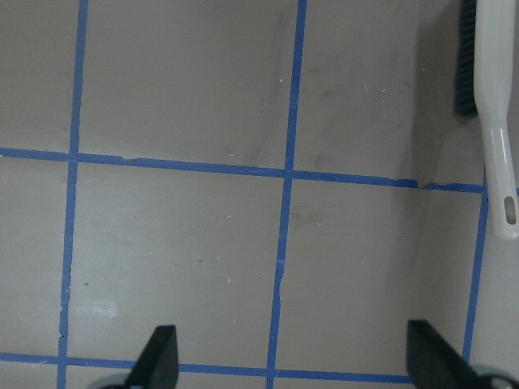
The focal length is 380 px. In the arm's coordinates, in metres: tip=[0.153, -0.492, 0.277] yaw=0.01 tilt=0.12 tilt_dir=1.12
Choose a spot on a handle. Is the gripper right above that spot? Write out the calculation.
Handle: at (495, 15)
Going straight down, the gripper lands at: (261, 247)
Gap right in the image ≈ 0.240 m
Gap up in the image ≈ 0.236 m
Image right, in the arm's axes = (cos(yaw), sin(yaw)) = (cos(0.01), sin(0.01)) = (1.000, 0.010)
Image up, in the arm's axes = (-sin(yaw), cos(yaw)) = (-0.010, 1.000)
Move = gap right × image right + gap up × image up = 0.240 × (1.000, 0.010) + 0.236 × (-0.010, 1.000) = (0.238, 0.238) m
Target = tip + move = (0.153, -0.492) + (0.238, 0.238) = (0.391, -0.254) m
Length of the move = √(0.238² + 0.238²) = 0.337 m
Lined up (within 0.02 m)? 0.337 ≥ 0.02, so no
